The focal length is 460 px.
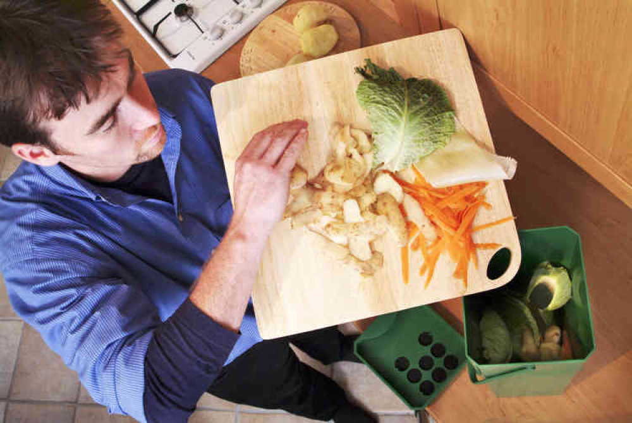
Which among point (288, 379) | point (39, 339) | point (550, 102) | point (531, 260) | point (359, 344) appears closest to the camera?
point (550, 102)

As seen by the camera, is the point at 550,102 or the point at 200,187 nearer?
the point at 550,102

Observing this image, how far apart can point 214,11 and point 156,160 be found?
2.02 ft

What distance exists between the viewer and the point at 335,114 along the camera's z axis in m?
1.11

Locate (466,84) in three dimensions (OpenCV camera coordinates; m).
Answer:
(0.35, -0.30, 1.08)

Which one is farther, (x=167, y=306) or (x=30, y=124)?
(x=167, y=306)

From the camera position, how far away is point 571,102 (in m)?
0.85

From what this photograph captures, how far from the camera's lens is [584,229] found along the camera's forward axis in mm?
1187

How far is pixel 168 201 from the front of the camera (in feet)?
4.09

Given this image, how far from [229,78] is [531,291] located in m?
1.08

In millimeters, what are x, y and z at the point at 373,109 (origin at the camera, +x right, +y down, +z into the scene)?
(131, -232, 1047)

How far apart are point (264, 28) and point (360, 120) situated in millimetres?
589

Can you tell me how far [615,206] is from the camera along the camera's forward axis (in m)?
1.18

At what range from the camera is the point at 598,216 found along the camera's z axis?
119 centimetres

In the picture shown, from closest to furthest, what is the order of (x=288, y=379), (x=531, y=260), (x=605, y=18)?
(x=605, y=18) → (x=531, y=260) → (x=288, y=379)

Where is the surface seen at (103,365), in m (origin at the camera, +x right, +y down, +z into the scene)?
(-0.45, 0.33, 0.99)

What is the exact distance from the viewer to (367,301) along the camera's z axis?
3.41 feet

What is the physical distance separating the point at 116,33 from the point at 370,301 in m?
0.77

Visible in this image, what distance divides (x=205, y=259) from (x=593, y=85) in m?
0.99

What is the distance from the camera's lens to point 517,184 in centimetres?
127

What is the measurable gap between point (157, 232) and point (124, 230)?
83 mm

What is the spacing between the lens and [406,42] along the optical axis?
1.11 meters
